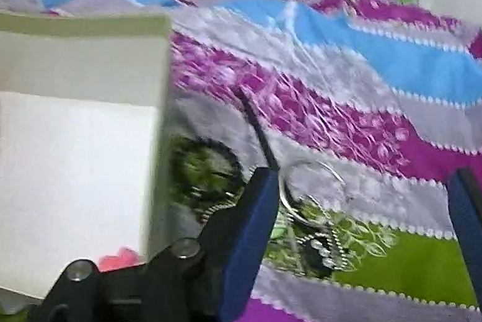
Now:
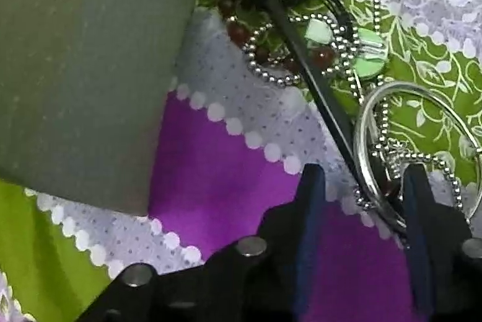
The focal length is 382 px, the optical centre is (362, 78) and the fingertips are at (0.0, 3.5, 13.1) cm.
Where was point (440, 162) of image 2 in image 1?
[326, 275]
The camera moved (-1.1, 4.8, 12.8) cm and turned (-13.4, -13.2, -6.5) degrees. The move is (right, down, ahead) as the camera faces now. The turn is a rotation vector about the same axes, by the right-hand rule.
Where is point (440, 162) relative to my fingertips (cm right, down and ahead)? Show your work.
Match in image 1: (326, 275)
Lens distortion: too large to triangulate
Depth ≈ 15.7 cm
Right of the camera ≈ 3.3 cm
Down from the camera ≈ 3.6 cm
Offset = (right, down, depth) − fingertips = (3.3, 3.6, 15.7) − (0.0, 3.5, 13.1) = (3.3, 0.1, 2.6) cm
Between the fingers? no
